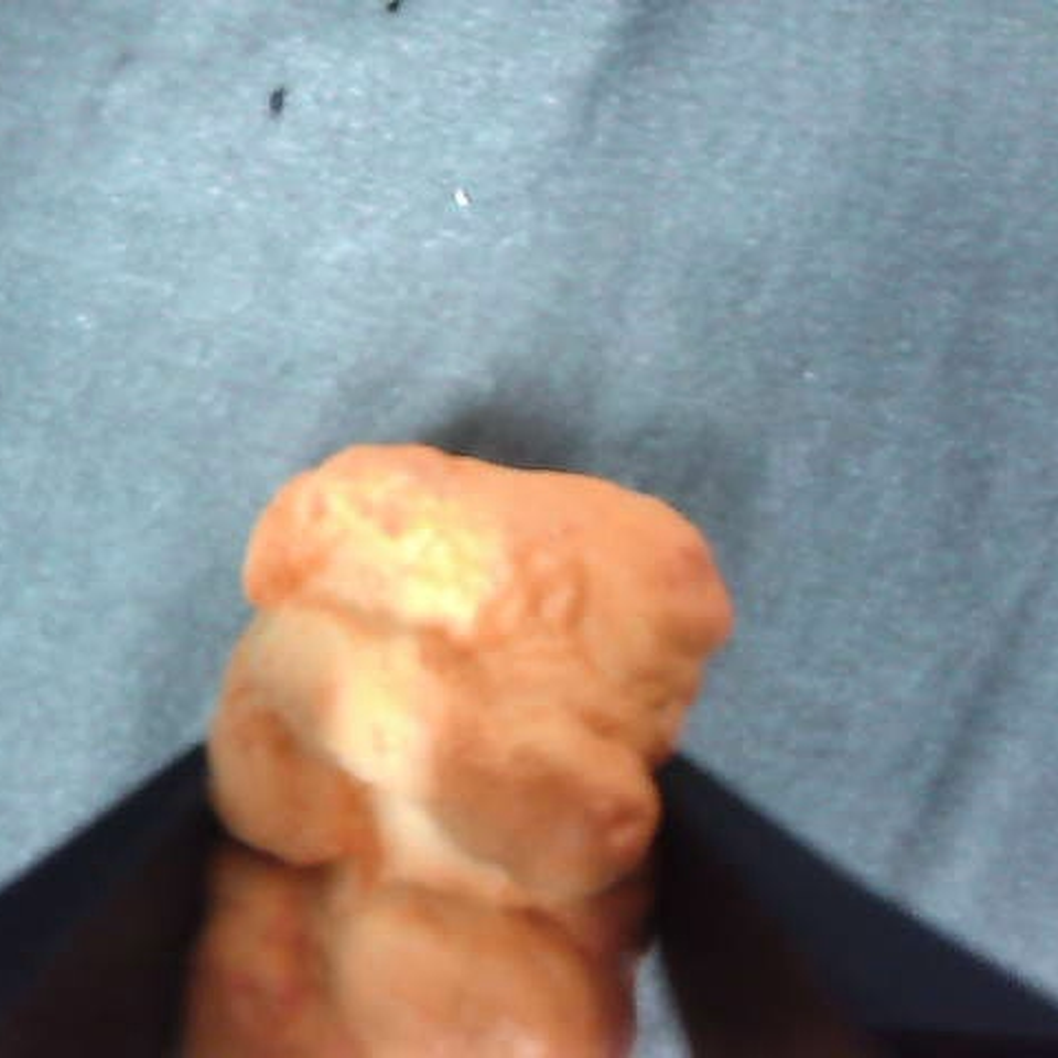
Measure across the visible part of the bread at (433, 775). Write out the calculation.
Physical span ≈ 4.5 cm
Edges: (210, 734), (658, 817)
Span in pixels = √((658 - 210)² + (817 - 734)²) = 456 px
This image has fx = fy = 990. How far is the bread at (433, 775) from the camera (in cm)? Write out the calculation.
Depth = focal length · physical span / span in pixels = 990 · 4.5 / 456 = 9.8 cm
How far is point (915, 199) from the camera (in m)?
0.145
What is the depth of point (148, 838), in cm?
9.4
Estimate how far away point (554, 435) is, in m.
0.144
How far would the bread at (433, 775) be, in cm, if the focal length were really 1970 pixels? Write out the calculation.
Depth = focal length · physical span / span in pixels = 1970 · 4.5 / 456 = 19.4 cm
